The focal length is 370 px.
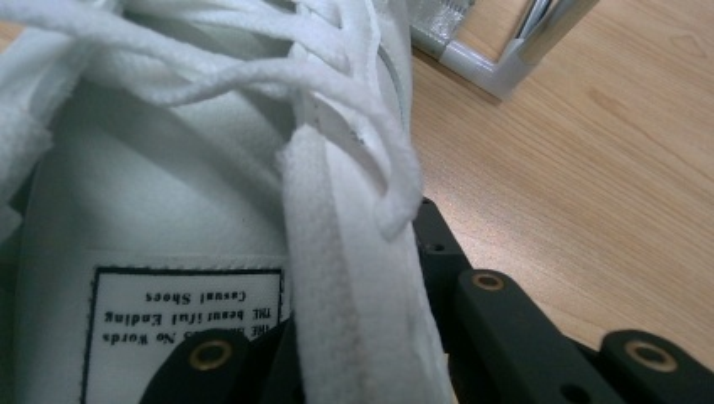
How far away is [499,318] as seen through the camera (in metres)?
0.06

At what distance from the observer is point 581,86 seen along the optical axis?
177mm

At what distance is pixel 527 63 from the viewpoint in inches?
5.66

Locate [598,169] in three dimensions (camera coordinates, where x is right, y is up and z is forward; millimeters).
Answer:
(113, 16, 169)

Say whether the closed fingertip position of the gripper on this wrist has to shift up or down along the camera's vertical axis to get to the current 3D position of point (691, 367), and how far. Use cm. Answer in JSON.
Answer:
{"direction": "down", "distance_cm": 1.7}

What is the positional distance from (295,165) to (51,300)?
7.7cm

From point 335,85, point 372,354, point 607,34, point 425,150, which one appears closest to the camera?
point 372,354

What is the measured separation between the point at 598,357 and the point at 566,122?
0.462ft

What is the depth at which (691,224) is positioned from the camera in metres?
0.17

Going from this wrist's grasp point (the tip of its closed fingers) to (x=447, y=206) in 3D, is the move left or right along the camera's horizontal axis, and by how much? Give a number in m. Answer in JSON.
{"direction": "right", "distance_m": 0.029}

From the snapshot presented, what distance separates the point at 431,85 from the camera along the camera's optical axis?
0.16 m

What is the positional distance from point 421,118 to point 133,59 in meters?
0.11

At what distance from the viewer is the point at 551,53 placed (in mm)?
177

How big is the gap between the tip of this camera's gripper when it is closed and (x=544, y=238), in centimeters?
8.6

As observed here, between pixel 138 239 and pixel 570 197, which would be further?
pixel 570 197

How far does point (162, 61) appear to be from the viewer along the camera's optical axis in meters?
0.09

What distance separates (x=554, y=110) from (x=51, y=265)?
19.8 centimetres

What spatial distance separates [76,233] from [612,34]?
0.796 ft

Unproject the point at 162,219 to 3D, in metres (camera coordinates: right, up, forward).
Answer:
(-0.050, -0.004, 0.095)

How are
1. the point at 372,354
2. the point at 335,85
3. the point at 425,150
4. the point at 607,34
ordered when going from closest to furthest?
the point at 372,354 → the point at 335,85 → the point at 425,150 → the point at 607,34

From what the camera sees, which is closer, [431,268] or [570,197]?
[431,268]

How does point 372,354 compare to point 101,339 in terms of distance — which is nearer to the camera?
point 372,354

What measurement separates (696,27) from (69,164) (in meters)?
0.29

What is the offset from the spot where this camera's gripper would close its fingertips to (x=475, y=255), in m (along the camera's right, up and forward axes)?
(0.041, -0.013, 0.039)

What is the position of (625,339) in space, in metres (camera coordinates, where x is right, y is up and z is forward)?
(0.045, -0.023, 0.061)

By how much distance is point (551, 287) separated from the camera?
6.06 inches

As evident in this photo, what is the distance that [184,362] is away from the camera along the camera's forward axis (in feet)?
0.19
